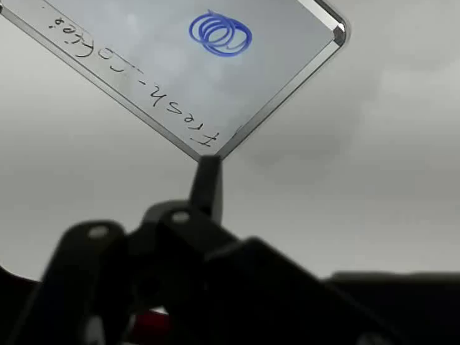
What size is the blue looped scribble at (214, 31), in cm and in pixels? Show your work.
Physical size: about 7.0 cm
Endpoints: (193, 21), (247, 48)
Apparent size = sqrt((247 - 193)^2 + (48 - 21)^2) = 60 px
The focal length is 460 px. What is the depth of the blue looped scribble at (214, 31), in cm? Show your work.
Distance = focal length * physical size / apparent size = 460 * 7.0 / 60 = 53.7 cm
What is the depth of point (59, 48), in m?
0.590
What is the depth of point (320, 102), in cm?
56.0
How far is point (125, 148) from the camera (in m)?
0.660
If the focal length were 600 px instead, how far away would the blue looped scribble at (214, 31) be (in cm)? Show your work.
Distance = focal length * physical size / apparent size = 600 * 7.0 / 60 = 70.0 cm
